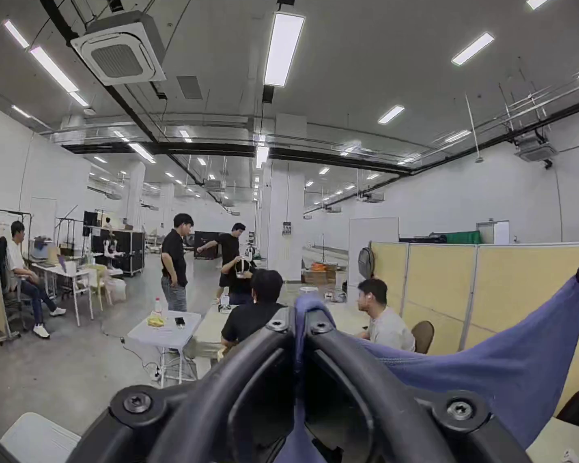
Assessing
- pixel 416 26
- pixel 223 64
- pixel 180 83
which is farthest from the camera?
pixel 180 83

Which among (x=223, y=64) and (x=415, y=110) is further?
(x=415, y=110)

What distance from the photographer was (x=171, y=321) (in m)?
1.615

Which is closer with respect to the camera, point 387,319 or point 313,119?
point 387,319

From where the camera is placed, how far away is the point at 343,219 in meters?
7.986

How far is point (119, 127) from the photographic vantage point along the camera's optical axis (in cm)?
525.6

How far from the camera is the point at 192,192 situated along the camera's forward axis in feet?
24.196

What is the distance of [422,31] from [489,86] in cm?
282.3

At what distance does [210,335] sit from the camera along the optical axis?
1.959m

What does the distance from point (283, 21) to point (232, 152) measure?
463.3cm

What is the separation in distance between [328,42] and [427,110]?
387.5 cm

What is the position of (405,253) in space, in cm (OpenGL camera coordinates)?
(137.3, -28.6, -253.1)

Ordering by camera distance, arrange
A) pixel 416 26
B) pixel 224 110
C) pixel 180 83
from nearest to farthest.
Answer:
pixel 416 26, pixel 180 83, pixel 224 110

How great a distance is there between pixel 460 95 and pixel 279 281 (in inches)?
266.18

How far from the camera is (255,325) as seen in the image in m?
1.319

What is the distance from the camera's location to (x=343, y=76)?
4.636 metres

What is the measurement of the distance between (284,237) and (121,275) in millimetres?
4795

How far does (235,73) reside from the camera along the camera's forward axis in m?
4.658

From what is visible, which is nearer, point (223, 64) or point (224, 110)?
point (223, 64)

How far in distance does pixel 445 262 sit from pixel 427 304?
49.3 centimetres

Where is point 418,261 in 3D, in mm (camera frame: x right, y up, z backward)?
(1412, -354, -2271)

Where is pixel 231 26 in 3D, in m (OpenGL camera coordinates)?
(-1.196, 3.854, -3.128)

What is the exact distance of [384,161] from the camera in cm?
708.9
